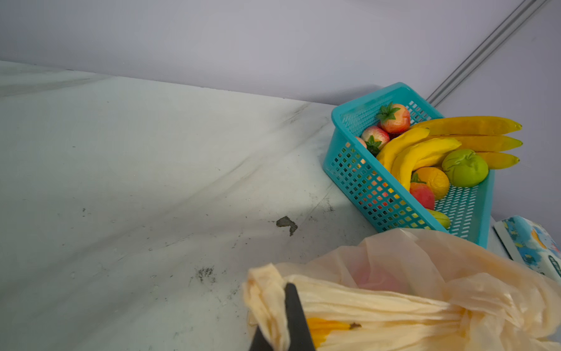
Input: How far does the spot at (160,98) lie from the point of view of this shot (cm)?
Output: ~35.1 cm
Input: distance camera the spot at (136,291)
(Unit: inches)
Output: ~8.1 in
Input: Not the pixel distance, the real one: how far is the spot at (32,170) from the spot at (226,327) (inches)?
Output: ~10.1 in
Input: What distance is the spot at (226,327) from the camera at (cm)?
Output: ~21.6 cm
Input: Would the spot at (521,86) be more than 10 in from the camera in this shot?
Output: Yes
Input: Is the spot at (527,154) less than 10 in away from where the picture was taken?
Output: No
